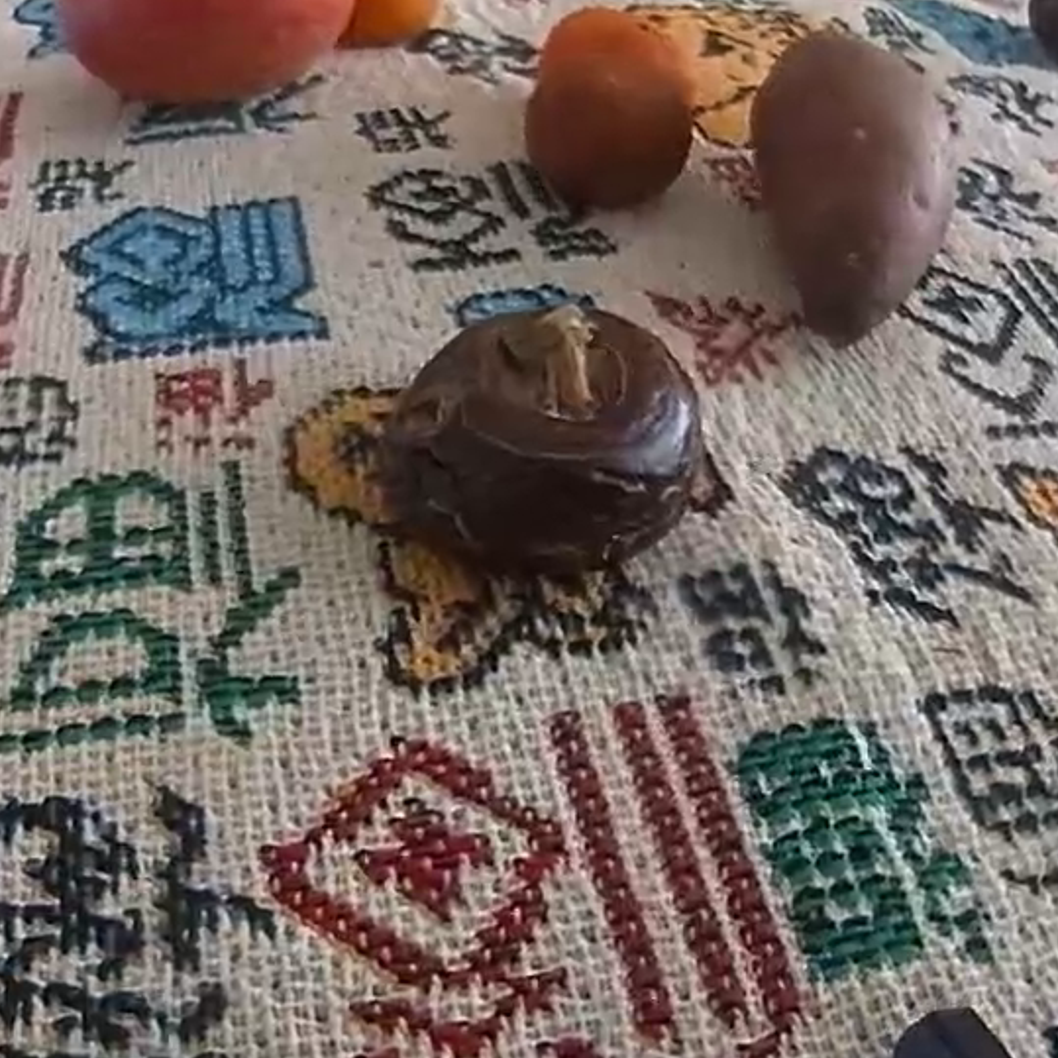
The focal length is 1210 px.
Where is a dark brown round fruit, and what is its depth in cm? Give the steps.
Location: (546, 444)
Edges: (385, 439), (701, 439)
Size in pixels = 701 - 385 = 316 px
Physical size ≈ 3.9 cm
Distance = focal length * physical size / size in pixels = 1210 * 3.9 / 316 = 14.9 cm
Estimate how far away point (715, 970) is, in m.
0.120
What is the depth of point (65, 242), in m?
0.207
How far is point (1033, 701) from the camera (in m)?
0.142
